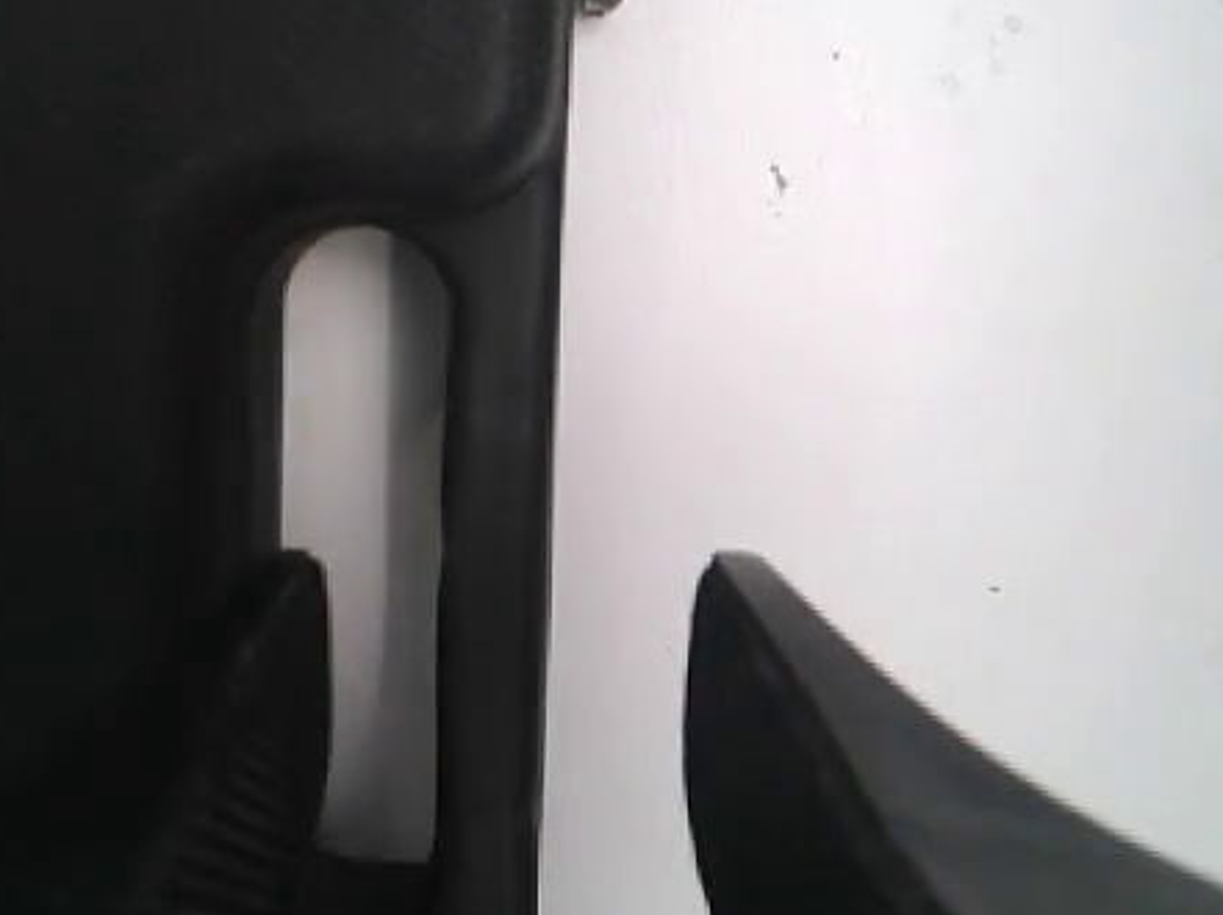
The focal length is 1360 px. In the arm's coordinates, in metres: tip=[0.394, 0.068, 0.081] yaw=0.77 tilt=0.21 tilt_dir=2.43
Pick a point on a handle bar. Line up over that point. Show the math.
Handle bar: pixel (500, 370)
Spot straight below the gripper: (504, 534)
Gap right in the image ≈ -0.001 m
Gap up in the image ≈ 0.022 m
Image right, in the arm's axes = (cos(yaw), sin(yaw)) = (cos(0.77), sin(0.77)) = (0.718, 0.696)
Image up, in the arm's axes = (-sin(yaw), cos(yaw)) = (-0.696, 0.718)
Move = gap right · image right + gap up · image up = -0.001 · (0.718, 0.696) + 0.022 · (-0.696, 0.718) = (-0.016, 0.015) m
Goal = tip + move = (0.394, 0.068) + (-0.016, 0.015) = (0.378, 0.083) m
Distance to move = √((-0.016)² + 0.015²) = 0.022 m
Lined up before the move (within 0.02 m)? 0.022 ≥ 0.02, so no
